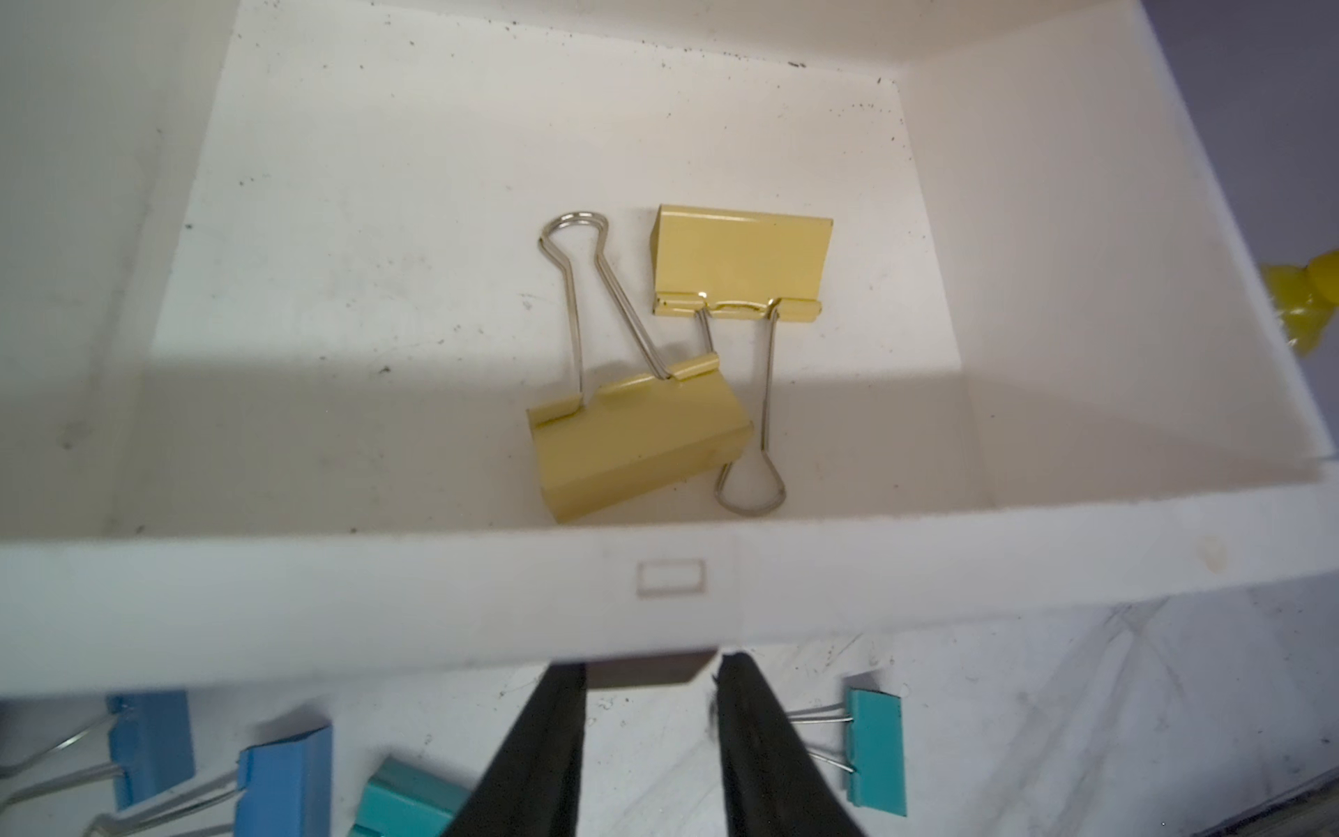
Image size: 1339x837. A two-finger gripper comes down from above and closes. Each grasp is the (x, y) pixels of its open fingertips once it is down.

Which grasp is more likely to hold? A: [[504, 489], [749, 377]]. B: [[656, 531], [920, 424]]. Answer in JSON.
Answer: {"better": "A", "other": "misses"}

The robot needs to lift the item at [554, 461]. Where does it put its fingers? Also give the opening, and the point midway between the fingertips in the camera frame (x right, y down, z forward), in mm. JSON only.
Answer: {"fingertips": [[605, 342], [676, 543]], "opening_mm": 51, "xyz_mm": [-5, 7, 119]}

